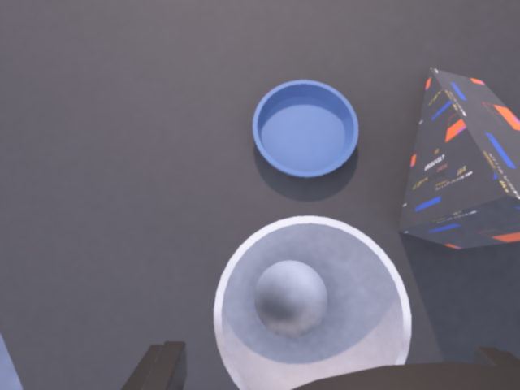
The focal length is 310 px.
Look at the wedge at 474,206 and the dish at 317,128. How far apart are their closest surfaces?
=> 0.047 meters
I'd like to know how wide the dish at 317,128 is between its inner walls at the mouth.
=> 0.072 meters
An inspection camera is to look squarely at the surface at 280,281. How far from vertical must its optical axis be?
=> 0 deg
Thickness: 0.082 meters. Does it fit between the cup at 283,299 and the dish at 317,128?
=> no
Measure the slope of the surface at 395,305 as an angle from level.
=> 82 deg
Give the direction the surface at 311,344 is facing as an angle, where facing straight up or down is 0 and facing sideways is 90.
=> 82 deg
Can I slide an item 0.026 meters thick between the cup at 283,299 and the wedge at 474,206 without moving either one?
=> yes
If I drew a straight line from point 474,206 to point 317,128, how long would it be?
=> 0.126 meters
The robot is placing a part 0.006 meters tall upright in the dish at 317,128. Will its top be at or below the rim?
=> yes
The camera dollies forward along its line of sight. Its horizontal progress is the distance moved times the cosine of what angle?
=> 75 deg
